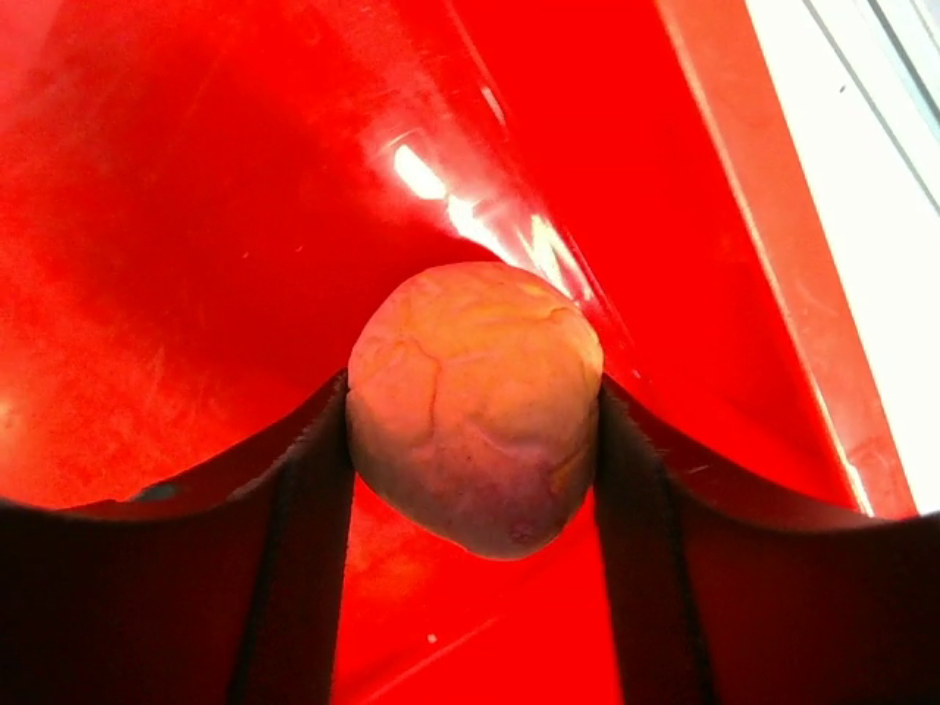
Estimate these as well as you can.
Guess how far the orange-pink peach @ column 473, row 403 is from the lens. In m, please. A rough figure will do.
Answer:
0.11 m.
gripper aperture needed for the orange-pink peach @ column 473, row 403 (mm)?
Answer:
55 mm.
